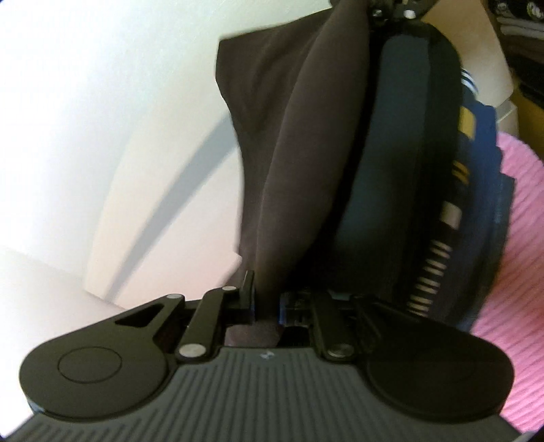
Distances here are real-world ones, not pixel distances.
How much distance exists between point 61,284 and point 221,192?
77.1 cm

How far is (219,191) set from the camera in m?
0.44

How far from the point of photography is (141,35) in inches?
9.09

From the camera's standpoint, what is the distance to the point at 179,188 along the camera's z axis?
0.43m

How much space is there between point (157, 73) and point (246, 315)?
1.085 ft

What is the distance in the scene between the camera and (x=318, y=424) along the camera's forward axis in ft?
0.12

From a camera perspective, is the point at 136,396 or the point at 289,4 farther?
the point at 289,4

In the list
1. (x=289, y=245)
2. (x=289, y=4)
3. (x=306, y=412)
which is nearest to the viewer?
(x=306, y=412)

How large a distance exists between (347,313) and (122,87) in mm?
391

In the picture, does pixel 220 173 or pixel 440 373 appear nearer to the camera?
pixel 440 373

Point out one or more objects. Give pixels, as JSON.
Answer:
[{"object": "dark brown garment", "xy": [292, 163]}, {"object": "navy garment", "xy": [380, 163]}]

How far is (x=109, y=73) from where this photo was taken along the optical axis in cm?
26.7

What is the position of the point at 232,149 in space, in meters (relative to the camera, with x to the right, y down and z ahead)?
(-0.057, -0.111, 0.377)

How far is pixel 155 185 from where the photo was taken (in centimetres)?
42.2

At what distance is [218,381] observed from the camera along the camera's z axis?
0.05 m

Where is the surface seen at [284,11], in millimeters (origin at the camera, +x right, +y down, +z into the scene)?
(17, -250, 224)

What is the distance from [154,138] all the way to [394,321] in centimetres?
39.1

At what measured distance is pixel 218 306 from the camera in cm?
8.8
